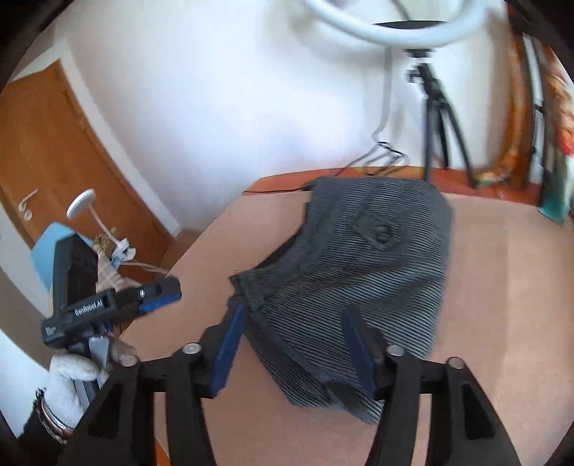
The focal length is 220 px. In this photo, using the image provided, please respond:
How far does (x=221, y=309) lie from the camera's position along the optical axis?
0.300 m

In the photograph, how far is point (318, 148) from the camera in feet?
1.473

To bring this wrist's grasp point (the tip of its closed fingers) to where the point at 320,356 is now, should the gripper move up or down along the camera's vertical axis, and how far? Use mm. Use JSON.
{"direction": "down", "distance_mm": 45}

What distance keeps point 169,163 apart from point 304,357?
104.8cm

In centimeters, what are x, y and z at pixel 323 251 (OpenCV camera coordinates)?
(3.6, 0.4, 23.5)

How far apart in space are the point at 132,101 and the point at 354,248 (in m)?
1.075

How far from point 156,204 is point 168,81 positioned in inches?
43.94

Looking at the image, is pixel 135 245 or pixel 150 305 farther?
pixel 135 245

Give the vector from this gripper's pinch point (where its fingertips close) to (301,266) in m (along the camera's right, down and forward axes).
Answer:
(0.011, -0.016, 0.112)

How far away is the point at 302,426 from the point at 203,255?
371 millimetres

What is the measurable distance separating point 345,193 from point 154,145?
3.330 feet

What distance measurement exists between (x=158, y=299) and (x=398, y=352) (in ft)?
0.620

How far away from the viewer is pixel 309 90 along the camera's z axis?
13.58 inches

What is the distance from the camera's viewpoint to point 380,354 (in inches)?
2.56

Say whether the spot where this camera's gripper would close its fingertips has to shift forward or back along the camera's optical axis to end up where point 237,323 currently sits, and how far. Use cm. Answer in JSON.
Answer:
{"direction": "back", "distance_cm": 3.2}

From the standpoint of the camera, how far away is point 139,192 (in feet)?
4.133

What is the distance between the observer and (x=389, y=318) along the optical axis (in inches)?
6.05

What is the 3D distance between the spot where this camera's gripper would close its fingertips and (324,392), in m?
0.073

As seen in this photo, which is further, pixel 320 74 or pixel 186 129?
pixel 186 129

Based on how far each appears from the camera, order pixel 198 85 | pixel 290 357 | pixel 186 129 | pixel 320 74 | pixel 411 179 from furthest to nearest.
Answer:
pixel 186 129, pixel 198 85, pixel 320 74, pixel 411 179, pixel 290 357

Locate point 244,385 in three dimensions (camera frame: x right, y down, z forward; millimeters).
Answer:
(-48, 147, 200)

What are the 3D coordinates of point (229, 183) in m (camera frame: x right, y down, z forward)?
(-0.216, -0.232, 0.749)

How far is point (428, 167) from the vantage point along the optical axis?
0.241 metres

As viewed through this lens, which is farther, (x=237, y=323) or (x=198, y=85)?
(x=198, y=85)

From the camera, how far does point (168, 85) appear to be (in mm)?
477

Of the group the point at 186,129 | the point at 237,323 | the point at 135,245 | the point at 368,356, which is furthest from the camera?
the point at 135,245

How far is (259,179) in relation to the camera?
62.8 centimetres
